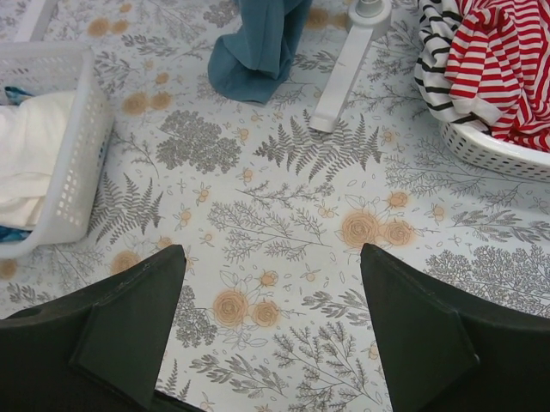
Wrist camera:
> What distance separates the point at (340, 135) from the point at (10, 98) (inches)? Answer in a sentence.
The Euclidean distance from the point at (340, 135) to the point at (10, 98) measures 18.3 inches.
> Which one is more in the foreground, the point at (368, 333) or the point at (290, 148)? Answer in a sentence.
Of the point at (290, 148) and the point at (368, 333), the one nearer the lens is the point at (368, 333).
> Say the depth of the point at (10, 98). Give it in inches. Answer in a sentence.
The z-distance from the camera to the point at (10, 98) is 18.7 inches.
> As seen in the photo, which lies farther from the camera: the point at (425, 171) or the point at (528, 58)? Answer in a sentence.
From the camera's viewpoint, the farther of the point at (425, 171) and the point at (528, 58) is the point at (425, 171).
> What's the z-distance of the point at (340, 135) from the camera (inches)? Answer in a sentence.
From where the picture was taken, the point at (340, 135) is about 16.6 inches away.
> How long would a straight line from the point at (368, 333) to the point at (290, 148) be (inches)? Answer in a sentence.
The distance of the point at (368, 333) from the point at (290, 148) is about 9.2 inches.
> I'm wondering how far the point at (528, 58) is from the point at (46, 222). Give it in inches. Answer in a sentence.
Going straight from the point at (46, 222) to the point at (528, 58) covers 19.2 inches.
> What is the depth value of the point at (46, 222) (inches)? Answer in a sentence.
In camera coordinates, the point at (46, 222) has a depth of 13.2 inches.
